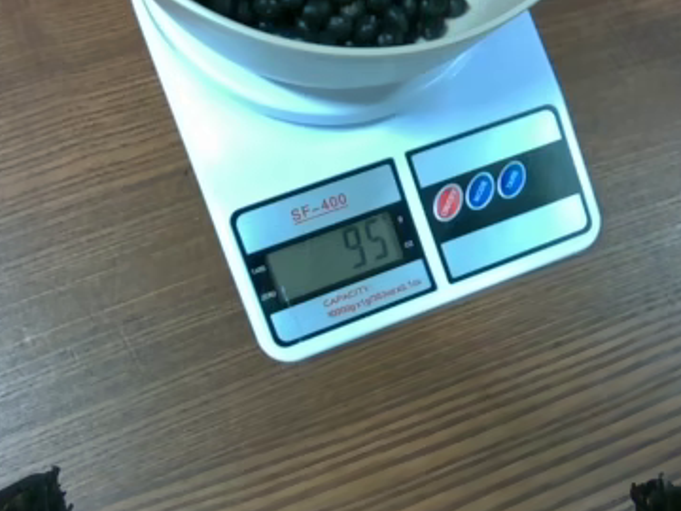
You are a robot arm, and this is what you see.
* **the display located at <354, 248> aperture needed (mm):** 20
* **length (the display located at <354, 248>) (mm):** 51
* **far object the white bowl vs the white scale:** white scale
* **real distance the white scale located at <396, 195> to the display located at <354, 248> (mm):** 27
